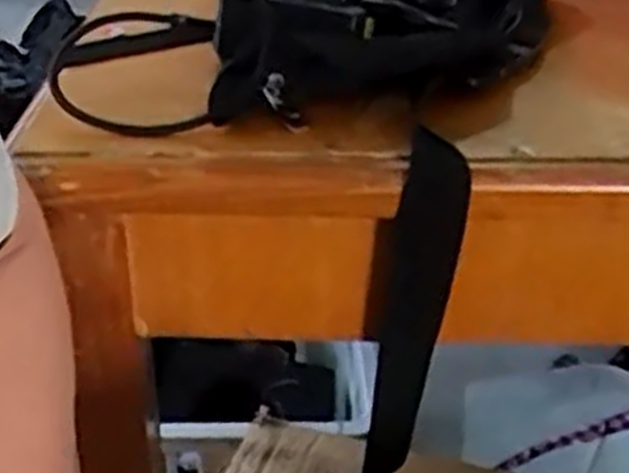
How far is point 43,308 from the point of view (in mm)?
369

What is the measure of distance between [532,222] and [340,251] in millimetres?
98

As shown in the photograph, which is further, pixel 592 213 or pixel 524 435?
pixel 524 435

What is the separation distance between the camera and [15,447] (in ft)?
1.107

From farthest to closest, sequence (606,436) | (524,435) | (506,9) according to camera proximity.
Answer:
(524,435), (606,436), (506,9)

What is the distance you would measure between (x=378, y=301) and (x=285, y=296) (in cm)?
4.9

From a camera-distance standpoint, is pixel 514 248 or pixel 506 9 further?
pixel 506 9

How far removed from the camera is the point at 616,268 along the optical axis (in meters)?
0.501

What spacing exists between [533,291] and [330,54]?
0.518 ft

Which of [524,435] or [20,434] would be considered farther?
[524,435]

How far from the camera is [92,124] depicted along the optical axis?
0.506 meters

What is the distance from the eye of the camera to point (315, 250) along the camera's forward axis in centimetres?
52.0

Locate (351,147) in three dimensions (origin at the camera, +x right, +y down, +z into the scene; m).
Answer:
(0.018, -0.043, 0.491)

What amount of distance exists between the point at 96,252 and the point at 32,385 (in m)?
0.187

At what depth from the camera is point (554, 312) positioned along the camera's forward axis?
0.525m

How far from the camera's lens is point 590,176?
0.477 meters

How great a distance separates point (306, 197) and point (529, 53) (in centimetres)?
16.9

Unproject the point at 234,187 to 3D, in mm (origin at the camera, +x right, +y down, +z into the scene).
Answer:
(-38, -24, 481)

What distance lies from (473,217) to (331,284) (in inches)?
3.37

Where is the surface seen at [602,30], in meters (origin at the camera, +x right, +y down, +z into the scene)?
(0.176, -0.126, 0.623)

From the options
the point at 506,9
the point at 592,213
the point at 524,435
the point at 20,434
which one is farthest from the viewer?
the point at 524,435

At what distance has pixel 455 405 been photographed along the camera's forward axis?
1163 millimetres

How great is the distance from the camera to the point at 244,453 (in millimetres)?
721
